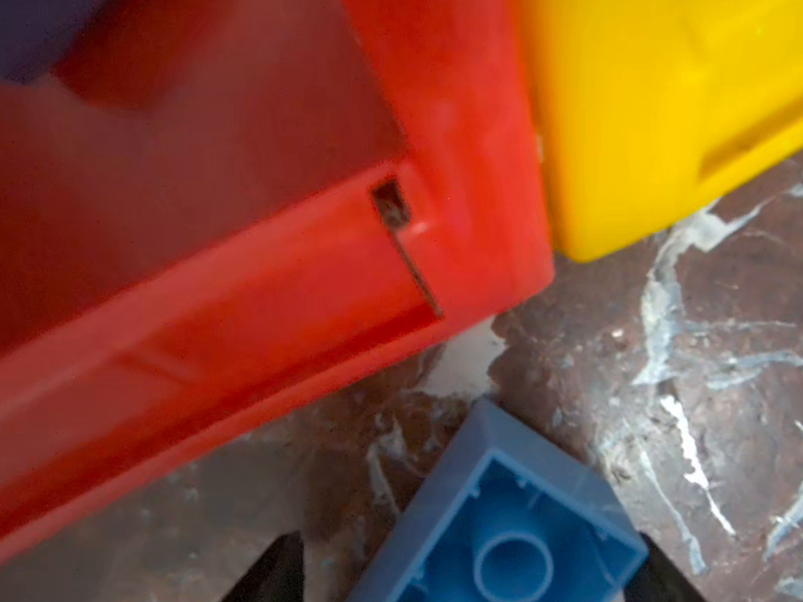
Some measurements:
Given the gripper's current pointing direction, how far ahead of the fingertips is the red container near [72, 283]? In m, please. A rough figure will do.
The red container is 0.02 m ahead.
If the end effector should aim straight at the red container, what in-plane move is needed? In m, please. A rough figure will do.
0.07 m left and 0.05 m up, roughly.
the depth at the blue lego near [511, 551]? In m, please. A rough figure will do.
The depth is 0.09 m.
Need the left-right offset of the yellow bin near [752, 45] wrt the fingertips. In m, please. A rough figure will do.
Estimate: 0.03 m right.
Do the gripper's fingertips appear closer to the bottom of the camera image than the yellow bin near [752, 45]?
Yes.
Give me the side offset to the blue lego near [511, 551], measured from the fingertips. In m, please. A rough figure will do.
I'd say 0.01 m right.
